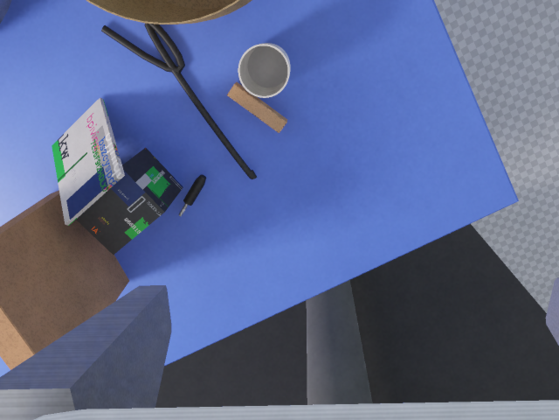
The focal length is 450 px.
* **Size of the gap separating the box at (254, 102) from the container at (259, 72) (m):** 0.01 m
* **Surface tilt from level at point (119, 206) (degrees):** 0°
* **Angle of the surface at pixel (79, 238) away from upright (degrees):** 0°
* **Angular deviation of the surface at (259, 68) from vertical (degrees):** 90°
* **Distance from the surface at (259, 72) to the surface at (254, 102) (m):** 0.03 m
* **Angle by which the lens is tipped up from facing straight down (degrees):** 22°
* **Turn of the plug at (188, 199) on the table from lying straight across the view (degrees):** 58°
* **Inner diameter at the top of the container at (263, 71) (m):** 0.04 m
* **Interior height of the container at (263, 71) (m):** 0.05 m
